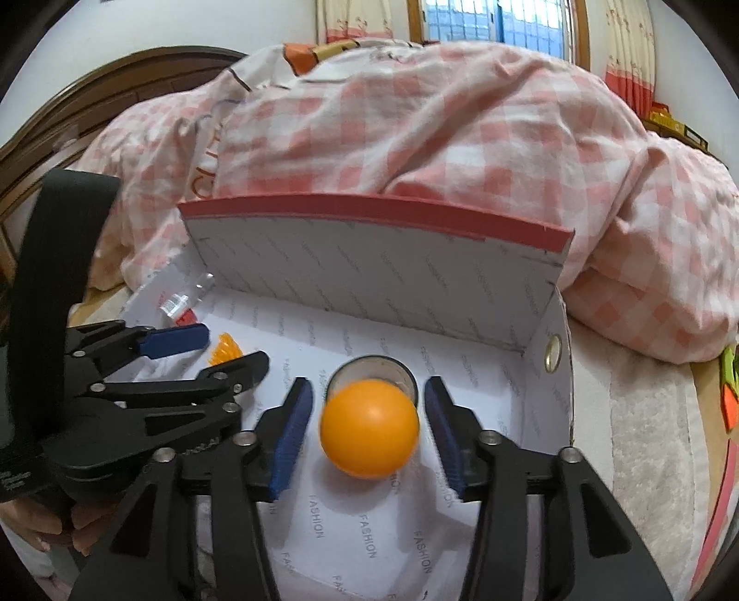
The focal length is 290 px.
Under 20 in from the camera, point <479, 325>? Yes
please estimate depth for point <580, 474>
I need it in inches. It's roughly 2.1 in from the lens.
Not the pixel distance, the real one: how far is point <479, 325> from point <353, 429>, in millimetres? 105 mm
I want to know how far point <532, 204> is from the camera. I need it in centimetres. Its depth is about 12.8 cm.
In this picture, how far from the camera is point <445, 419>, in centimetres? Around 8.9 cm.
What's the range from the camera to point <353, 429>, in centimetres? Point <353, 429> sits about 9.4 cm away.
